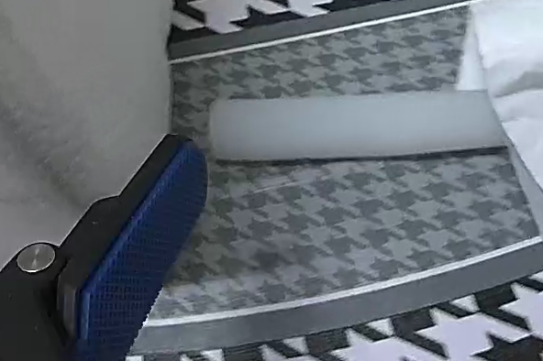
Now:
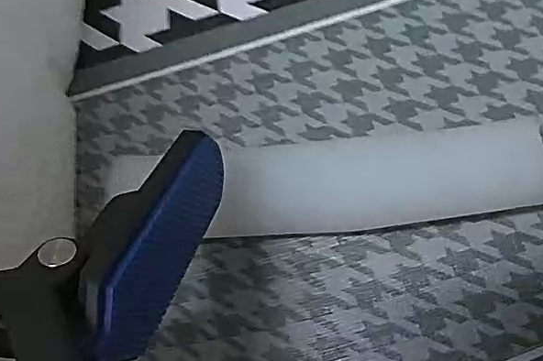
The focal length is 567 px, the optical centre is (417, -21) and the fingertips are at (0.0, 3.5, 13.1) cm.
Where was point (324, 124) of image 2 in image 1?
[373, 89]
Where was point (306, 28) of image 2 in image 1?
[359, 26]
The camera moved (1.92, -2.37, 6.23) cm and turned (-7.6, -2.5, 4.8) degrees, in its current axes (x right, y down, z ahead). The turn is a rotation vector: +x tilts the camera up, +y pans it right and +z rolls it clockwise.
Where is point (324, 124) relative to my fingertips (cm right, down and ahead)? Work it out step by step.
In image 1: (373, 89)
Lens distortion: small
With the camera's turn undone = (373, 89) rotated by (7.6, 2.5, -4.8) degrees = (404, 15)
Disparity in y = 15 − 124 = -109 px
Pixels from centre = 15 − (-21) = 36 px
Depth = (focal length × move down − pixels from centre × move ahead) / disparity = (567 × (-2.37) − 36 × 6.23) / (-109) = (-1343.79 − 224.28) / (-109) = -1568.07 / (-109) = 14.4 cm
Right of the camera ≈ -2.4 cm
Down from the camera ≈ 3.8 cm
From the fingertips = (right, down, depth) − fingertips = (-2.4, 3.8, 14.4) − (0.0, 3.5, 13.1) = (-2.4, 0.3, 1.3) cm
Between the fingers? maybe
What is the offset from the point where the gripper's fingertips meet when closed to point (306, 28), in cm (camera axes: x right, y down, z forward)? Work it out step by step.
In image 1: (359, 26)
Lens distortion: small
With the camera's turn undone = (359, 26) rotated by (7.6, 2.5, -4.8) degrees = (385, -46)
Disparity in x = 385 − 306 = 79 px
Pixels from centre = 385 − 417 = -32 px
Depth = (focal length × move right − pixels from centre × move ahead) / disparity = (567 × 1.92 − (-32) × 6.23) / 79 = (1088.64 − (-199.36)) / 79 = 1288 / 79 = 16.3 cm
Right of the camera = (x − centre x) × depth / focal length = (306 − 417) × 16.3 / 567 = -3.2 cm
Down from the camera = (y − centre y) × depth / focal length = (28 − (-21)) × 16.3 / 567 = 1.4 cm
From the fingertips = (right, down, depth) − fingertips = (-3.2, 1.4, 16.3) − (0.0, 3.5, 13.1) = (-3.2, -2.1, 3.2) cm
Between the fingers? no
